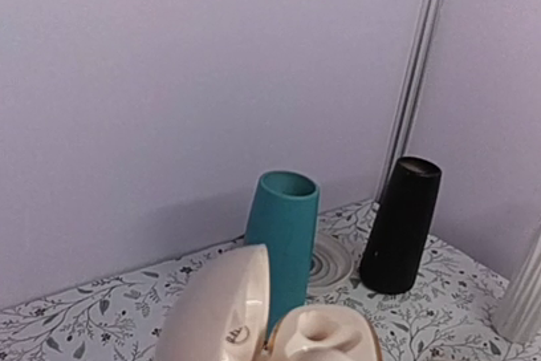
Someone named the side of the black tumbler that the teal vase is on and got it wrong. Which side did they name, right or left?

Right.

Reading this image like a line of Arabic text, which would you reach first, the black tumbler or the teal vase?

The black tumbler.

